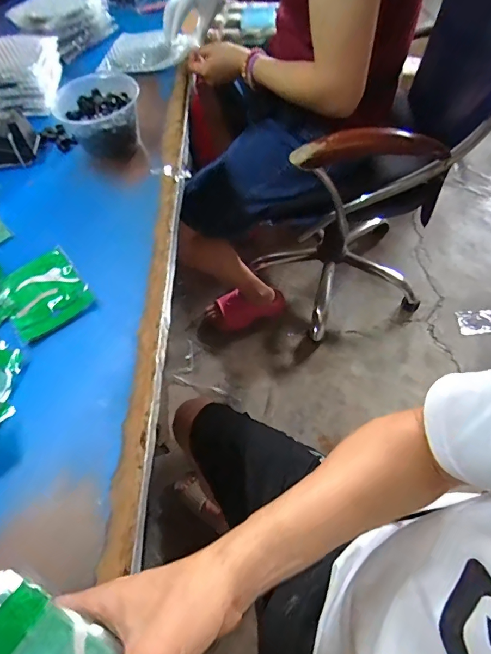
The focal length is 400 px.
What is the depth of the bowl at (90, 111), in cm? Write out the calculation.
Edge pixels: (52, 113), (137, 113)
Physical size ≈ 14.5 cm
Apparent size = 137 - 52 = 85 px
Depth = focal length · physical size / apparent size = 400 · 14.5 / 85 = 68.2 cm
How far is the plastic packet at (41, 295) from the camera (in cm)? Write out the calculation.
Edge pixels: (0, 312), (72, 264)
Physical size ≈ 11.9 cm
Apparent size = √((72 - 0)² + (312 - 264)²) = 87 px
Depth = focal length · physical size / apparent size = 400 · 11.9 / 87 = 54.7 cm
